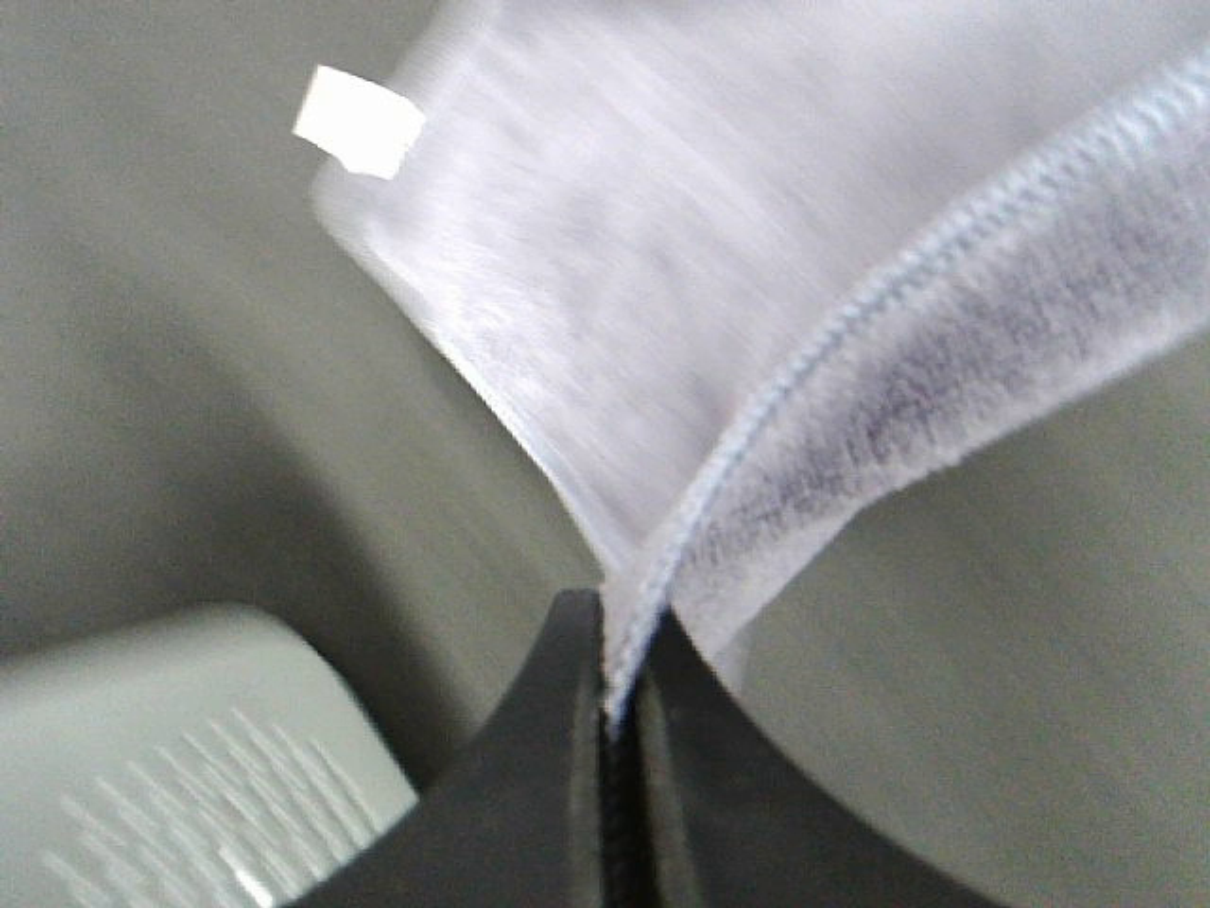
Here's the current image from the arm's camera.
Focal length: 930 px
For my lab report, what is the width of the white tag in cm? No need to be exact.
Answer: My estimate is 3 cm.
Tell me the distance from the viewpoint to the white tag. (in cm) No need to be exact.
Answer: Somewhere near 32 cm.
